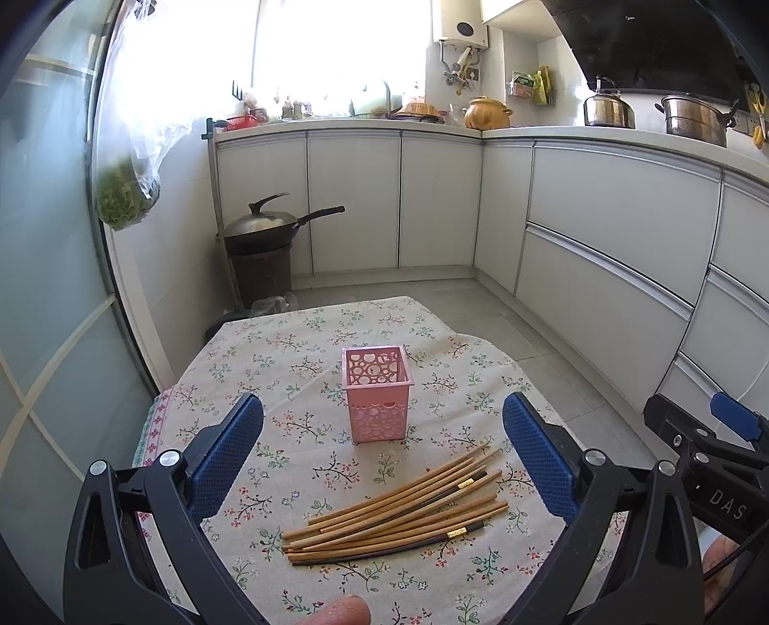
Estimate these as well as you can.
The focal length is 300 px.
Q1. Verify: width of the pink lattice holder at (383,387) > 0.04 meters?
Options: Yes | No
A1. Yes

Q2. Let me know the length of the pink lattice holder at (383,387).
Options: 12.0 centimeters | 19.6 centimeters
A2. 12.0 centimeters

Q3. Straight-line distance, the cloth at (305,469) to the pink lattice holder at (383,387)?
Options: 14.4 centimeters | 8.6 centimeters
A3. 14.4 centimeters

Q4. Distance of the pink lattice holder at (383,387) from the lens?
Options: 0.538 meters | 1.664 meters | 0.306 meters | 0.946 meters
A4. 0.306 meters

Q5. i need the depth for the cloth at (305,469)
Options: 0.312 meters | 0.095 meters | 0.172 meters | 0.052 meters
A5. 0.312 meters

